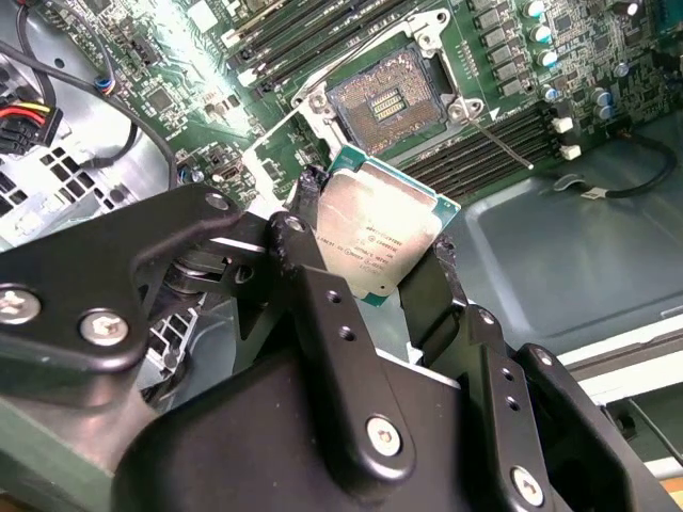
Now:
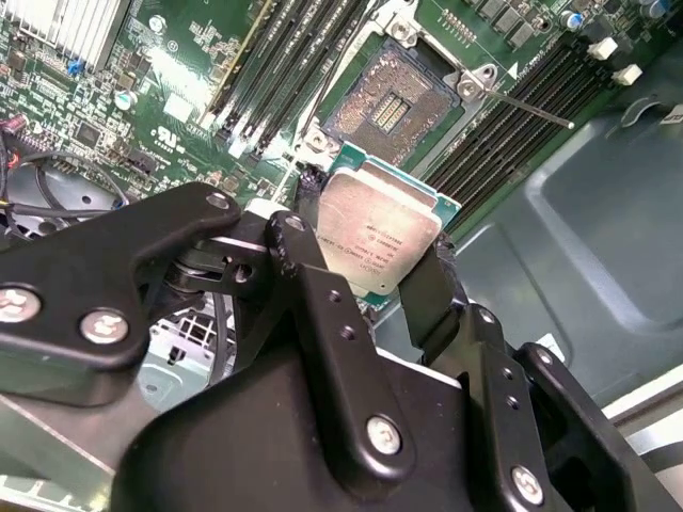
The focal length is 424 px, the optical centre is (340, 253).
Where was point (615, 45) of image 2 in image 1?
[571, 125]
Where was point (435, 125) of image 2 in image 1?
[419, 131]
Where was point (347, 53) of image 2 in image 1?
[374, 39]
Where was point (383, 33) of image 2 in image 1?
[410, 36]
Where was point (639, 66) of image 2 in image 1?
[580, 149]
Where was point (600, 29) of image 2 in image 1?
[565, 109]
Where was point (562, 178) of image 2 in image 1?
[498, 215]
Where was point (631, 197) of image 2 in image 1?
[544, 242]
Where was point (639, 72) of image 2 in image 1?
[579, 153]
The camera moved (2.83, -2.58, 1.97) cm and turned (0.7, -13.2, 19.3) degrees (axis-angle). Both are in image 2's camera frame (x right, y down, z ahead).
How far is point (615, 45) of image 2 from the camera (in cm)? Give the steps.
Same point in image 1: (571, 125)
Lens distortion: small
Without the rotation = (571, 125) rotated by (-0.7, 13.2, -19.3) degrees = (647, 13)
Disparity in x = 647 − 615 = 32 px
Pixels from centre = 647 − 340 = 307 px
Depth = (focal length × move right − pixels from centre × move ahead) ÷ disparity = (424 × 2.83 − 307 × 1.97) ÷ 32 = (1199.92 − 604.79) ÷ 32 = 595.13 ÷ 32 = 18.6 cm
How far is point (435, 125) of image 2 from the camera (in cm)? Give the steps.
Same point in image 1: (419, 131)
Lens distortion: small
Without the rotation = (419, 131) rotated by (-0.7, 13.2, -19.3) degrees = (476, 92)
Disparity in x = 476 − 435 = 41 px
Pixels from centre = 476 − 340 = 136 px
Depth = (focal length × move right − pixels from centre × move ahead) ÷ disparity = (424 × 2.83 − 136 × 1.97) ÷ 41 = (1199.92 − 267.92) ÷ 41 = 932 ÷ 41 = 22.7 cm
